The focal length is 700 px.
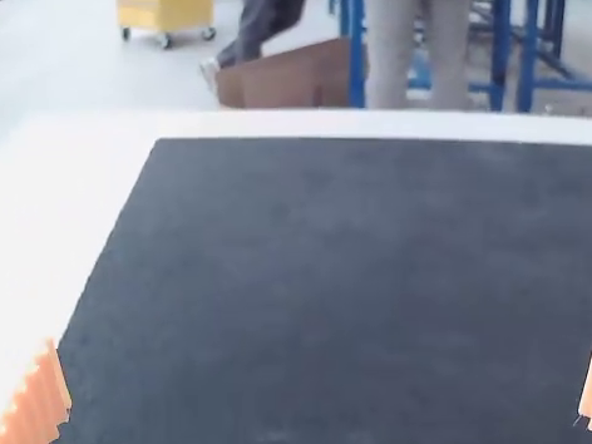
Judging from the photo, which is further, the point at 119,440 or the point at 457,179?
the point at 457,179

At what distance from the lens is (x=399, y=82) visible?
7.560 feet

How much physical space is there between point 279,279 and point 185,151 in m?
0.35

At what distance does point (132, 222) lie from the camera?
2.397 ft

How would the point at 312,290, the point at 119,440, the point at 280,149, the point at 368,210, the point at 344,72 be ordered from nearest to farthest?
the point at 119,440 → the point at 312,290 → the point at 368,210 → the point at 280,149 → the point at 344,72

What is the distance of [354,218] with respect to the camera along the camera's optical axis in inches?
29.01

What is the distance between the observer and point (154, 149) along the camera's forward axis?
3.018 ft

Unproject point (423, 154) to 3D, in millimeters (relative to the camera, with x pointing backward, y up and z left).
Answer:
(-901, 89, -167)

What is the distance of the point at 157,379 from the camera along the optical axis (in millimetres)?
497

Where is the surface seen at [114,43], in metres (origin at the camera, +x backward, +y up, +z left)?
(-4.913, 1.354, 1.381)

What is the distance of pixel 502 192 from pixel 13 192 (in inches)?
23.97

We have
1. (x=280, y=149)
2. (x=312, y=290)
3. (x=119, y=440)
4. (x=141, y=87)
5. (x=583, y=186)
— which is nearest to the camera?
(x=119, y=440)

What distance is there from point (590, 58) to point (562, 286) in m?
4.43

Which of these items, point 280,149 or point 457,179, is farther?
point 280,149

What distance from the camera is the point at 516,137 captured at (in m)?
0.97

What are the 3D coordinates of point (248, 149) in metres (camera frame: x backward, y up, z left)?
(-0.917, 0.096, 0.063)

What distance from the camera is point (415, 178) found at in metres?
0.83

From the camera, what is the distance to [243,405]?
1.553 feet

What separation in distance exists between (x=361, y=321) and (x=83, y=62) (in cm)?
434.6

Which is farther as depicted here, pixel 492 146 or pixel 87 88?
pixel 87 88

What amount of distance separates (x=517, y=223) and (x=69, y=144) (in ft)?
2.05

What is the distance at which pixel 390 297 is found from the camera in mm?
597

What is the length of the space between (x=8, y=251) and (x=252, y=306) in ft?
0.94
